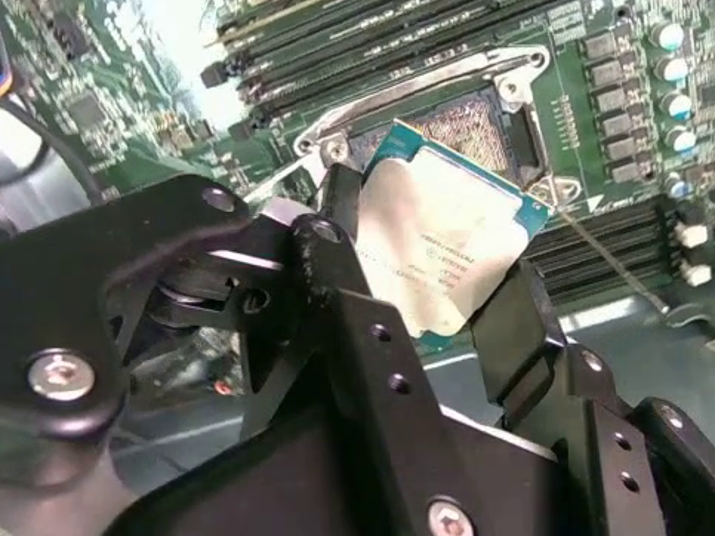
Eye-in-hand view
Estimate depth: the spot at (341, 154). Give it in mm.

approximately 232 millimetres

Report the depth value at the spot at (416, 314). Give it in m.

approximately 0.16 metres

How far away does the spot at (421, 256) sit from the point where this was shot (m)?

approximately 0.15 metres

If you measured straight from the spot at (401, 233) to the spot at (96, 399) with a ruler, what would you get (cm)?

approximately 9 centimetres

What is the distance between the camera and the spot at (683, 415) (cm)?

approximately 11 centimetres

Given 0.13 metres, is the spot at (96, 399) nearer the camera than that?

yes

